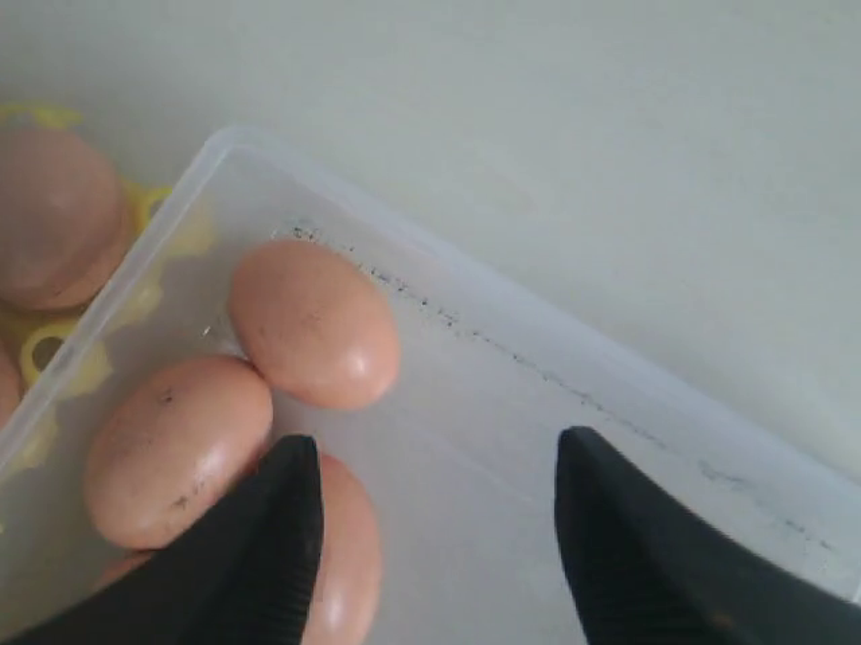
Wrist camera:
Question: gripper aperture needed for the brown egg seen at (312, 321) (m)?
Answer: I'd say 0.055 m.

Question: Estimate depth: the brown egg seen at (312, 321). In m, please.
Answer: Depth: 0.183 m.

